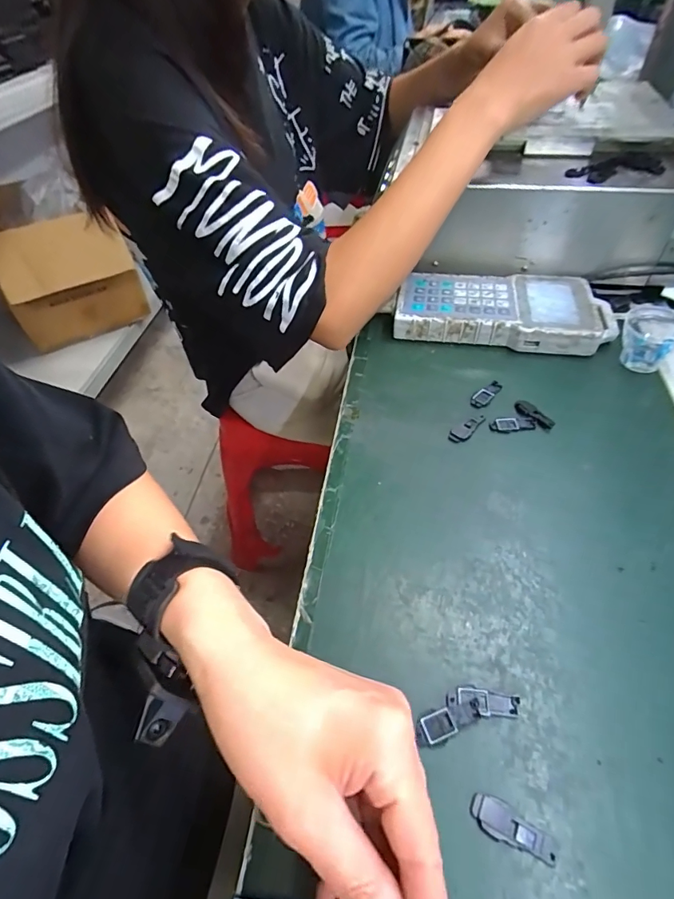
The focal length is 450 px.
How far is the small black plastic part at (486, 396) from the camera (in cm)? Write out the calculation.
Endpoints: (472, 407), (499, 383)
Physical size: about 3.4 cm
Size in the image = sqrt((499 - 472)^2 + (407 - 383)^2) = 36 px
Distance from the camera = focal length * physical size / size in the image = 450 * 3.4 / 36 = 42.5 cm
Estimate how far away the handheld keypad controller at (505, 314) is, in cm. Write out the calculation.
Endpoints: (395, 309), (616, 321)
Physical size: about 24.1 cm
Size in the image = sqrt((616 - 395)^2 + (321 - 309)^2) = 221 px
Distance from the camera = focal length * physical size / size in the image = 450 * 24.1 / 221 = 49.1 cm
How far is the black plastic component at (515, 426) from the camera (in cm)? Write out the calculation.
Endpoints: (488, 426), (536, 426)
Physical size: about 4.2 cm
Size in the image = 536 - 488 = 48 px
Distance from the camera = focal length * physical size / size in the image = 450 * 4.2 / 48 = 39.4 cm
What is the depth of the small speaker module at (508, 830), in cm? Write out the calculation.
Endpoints: (471, 800), (555, 864)
Physical size: about 5.3 cm
Size in the image = sqrt((555 - 471)^2 + (864 - 800)^2) = 106 px
Distance from the camera = focal length * physical size / size in the image = 450 * 5.3 / 106 = 22.5 cm
